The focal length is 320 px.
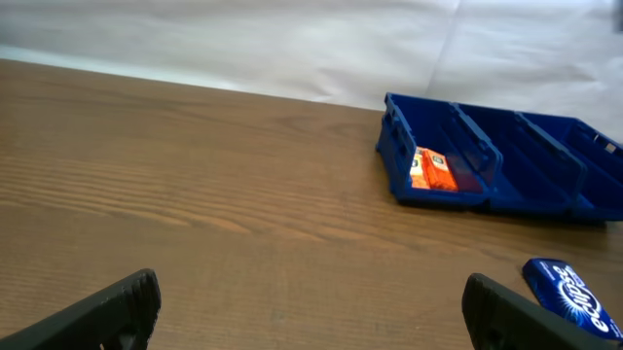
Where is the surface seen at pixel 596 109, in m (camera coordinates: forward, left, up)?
(0.584, -0.544, 0.124)

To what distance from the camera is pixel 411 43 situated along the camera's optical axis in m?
0.528

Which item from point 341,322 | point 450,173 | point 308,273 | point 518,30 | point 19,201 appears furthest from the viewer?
point 518,30

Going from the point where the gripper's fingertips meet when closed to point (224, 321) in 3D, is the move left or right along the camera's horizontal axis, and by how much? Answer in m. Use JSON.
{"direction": "left", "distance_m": 0.061}

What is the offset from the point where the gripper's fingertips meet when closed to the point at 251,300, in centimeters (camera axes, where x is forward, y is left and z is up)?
(15.9, 4.3, -6.6)

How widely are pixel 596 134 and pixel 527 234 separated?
194 mm

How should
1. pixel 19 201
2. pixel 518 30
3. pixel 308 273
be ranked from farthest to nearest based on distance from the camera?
pixel 518 30
pixel 19 201
pixel 308 273

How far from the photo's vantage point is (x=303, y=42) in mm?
540

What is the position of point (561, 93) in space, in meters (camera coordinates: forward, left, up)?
(0.567, -0.466, 0.149)

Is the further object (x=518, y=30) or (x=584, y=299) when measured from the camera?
(x=518, y=30)

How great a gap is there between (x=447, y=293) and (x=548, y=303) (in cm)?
8.7

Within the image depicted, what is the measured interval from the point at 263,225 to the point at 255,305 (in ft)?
0.296

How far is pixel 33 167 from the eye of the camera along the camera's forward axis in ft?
1.143

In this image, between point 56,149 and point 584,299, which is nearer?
point 584,299

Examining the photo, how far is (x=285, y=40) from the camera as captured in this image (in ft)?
1.772

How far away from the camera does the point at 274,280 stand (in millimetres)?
274

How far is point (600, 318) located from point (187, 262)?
341 mm

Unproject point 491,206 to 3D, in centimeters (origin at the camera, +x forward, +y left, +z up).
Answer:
(36.7, -21.8, -3.6)

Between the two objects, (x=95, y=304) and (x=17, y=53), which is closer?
(x=95, y=304)

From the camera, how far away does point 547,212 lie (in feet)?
1.214

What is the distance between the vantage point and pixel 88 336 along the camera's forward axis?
0.234 feet

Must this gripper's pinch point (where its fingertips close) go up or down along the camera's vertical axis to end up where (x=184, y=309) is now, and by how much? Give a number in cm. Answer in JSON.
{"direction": "down", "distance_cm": 6.8}

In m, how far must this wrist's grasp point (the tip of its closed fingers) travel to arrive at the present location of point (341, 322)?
0.177

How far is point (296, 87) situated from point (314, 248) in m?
0.366

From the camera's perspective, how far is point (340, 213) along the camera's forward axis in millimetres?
356

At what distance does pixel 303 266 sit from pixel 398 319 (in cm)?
9.1

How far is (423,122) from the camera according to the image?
47.4 cm
